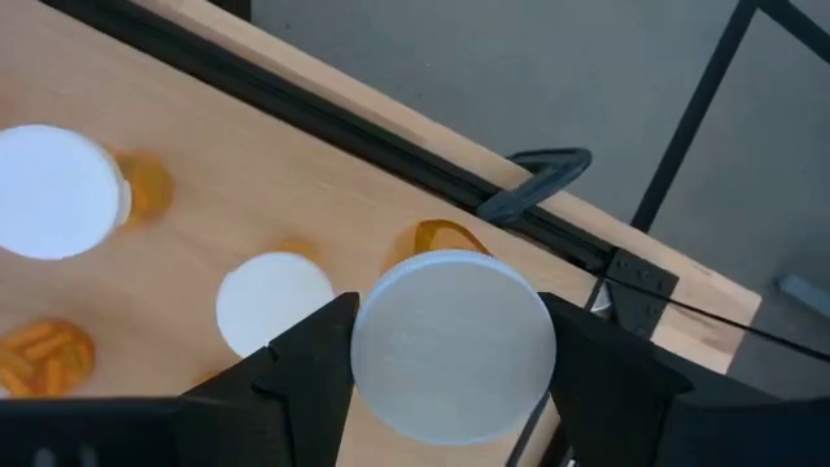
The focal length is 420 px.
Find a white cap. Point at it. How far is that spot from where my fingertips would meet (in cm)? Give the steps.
Where the fingertips would meet: pixel (453, 308), depth ≈ 10.9 cm
White cap: pixel (454, 337), depth ≈ 8.7 cm
Ahead = object depth - fingertip depth = 8.7 - 10.9 = -2.2 cm
Right of the fingertips ≈ -0.2 cm
Down from the fingertips ≈ 0.2 cm
Straight-line distance = √(ahead² + right² + down²) = √((-2.2)² + (-0.2)² + 0.2²) = 2.2 cm
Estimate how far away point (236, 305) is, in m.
0.161
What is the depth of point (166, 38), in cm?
22.3
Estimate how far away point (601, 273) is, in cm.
29.8
